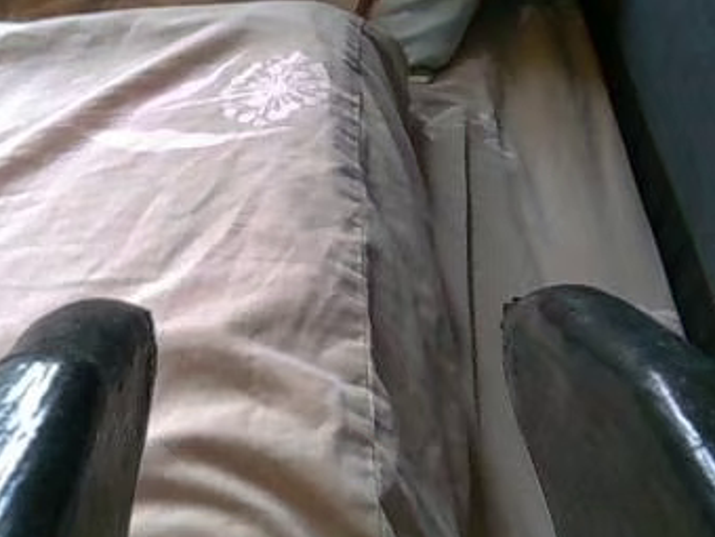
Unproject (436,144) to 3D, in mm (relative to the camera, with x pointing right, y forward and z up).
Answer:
(54, 604, 87)

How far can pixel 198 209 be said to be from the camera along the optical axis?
0.38 meters

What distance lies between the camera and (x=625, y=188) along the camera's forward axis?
2.014ft

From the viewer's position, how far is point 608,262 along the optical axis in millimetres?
561

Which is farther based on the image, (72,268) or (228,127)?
(228,127)

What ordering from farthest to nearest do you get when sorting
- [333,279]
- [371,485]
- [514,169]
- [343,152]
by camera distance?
1. [514,169]
2. [343,152]
3. [333,279]
4. [371,485]

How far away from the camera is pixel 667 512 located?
0.07 metres

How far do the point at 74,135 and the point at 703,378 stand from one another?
1.353ft

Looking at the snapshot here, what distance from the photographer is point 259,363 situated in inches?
12.16

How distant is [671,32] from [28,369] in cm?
56.4

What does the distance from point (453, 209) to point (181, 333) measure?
0.900 ft

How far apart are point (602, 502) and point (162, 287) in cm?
28.4

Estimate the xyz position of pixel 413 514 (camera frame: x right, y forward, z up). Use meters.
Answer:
(0.019, 0.295, -0.087)

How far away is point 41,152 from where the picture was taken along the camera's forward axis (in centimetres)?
42.9

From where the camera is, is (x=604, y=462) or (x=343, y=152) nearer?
(x=604, y=462)

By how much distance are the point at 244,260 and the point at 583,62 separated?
1.539ft

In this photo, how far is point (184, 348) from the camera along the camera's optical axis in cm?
31.5

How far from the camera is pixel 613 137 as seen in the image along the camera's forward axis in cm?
65.3

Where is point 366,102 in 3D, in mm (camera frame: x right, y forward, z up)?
(4, 462, 90)

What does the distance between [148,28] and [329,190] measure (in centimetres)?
20.2

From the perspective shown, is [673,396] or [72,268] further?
[72,268]

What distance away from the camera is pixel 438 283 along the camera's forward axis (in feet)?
1.45

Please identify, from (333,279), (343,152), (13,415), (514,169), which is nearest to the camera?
(13,415)
